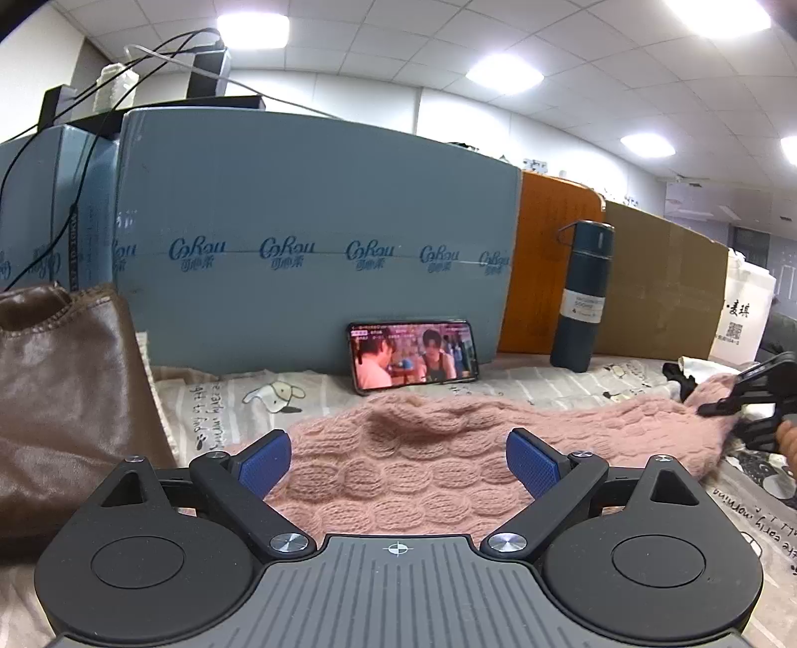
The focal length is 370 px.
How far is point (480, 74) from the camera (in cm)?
293.3
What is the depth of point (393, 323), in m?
0.408
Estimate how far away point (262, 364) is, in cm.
35.5
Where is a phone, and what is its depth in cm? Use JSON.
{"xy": [391, 354], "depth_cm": 39.8}
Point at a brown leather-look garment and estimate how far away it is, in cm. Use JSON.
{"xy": [87, 343], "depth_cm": 18.9}
